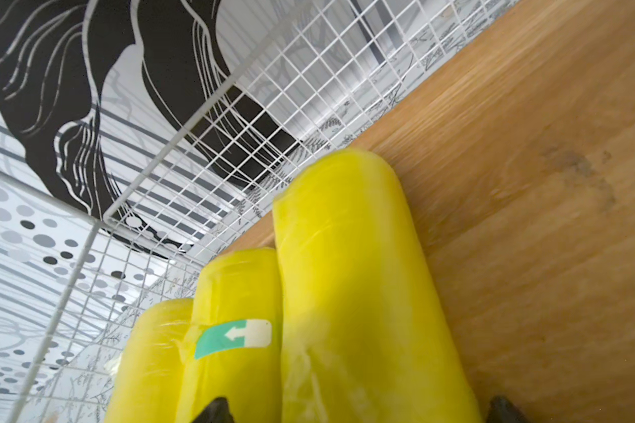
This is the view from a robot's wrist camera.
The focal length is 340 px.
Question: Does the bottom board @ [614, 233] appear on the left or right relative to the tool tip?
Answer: right

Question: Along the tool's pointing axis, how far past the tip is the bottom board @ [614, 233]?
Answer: 0.026 metres

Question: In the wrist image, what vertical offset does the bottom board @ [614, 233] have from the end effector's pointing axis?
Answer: up by 0.040 metres

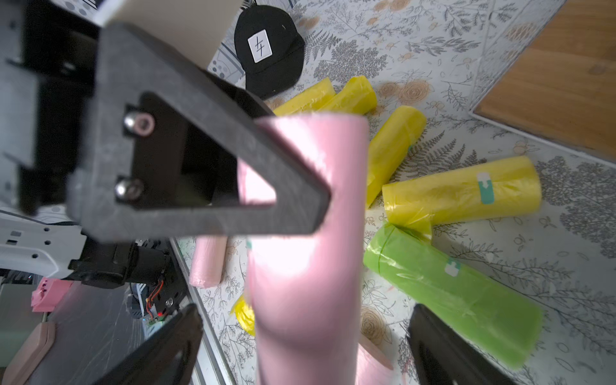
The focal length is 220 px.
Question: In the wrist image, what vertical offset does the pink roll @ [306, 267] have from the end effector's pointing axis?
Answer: up by 0.033 metres

